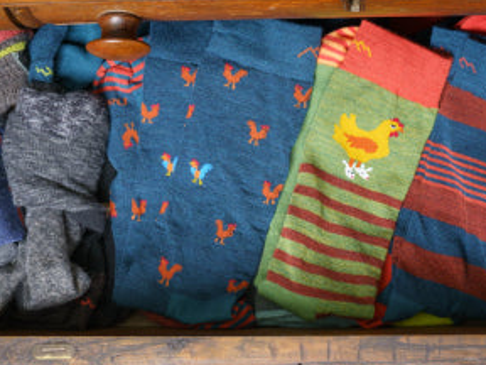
> Say whether the blue sock with rooster print seen at (x=218, y=173) is located less than 120 cm from the camera that shot this. Answer in JSON.
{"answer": true}
> Say whether the striped sock seen at (x=351, y=171) is located less than 40 cm from the camera that shot this. Answer in JSON.
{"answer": false}
> Say whether the spot at (x=277, y=249) is located less than 30 cm from the camera that shot this. Answer in JSON.
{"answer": false}
> Say whether the spot at (x=275, y=80) is located less than 90 cm from the camera that shot this. Answer in JSON.
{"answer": true}
> Say whether the spot at (x=483, y=152) is located less than 40 cm from the camera that shot this. Answer in JSON.
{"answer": false}
> Say whether the spot at (x=199, y=124) is located less than 30 cm from the camera that shot this. Answer in JSON.
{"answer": false}
> I need the actual distance from the striped sock seen at (x=351, y=171) to the blue sock with rooster print seen at (x=218, y=173), not the on-screen one. Report lengths in cm. Answer in JSON.
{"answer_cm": 8}
> Estimate the true distance between the spot at (x=277, y=249) and the spot at (x=199, y=124). Report lengths in cm. Answer in JSON.
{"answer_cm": 9}
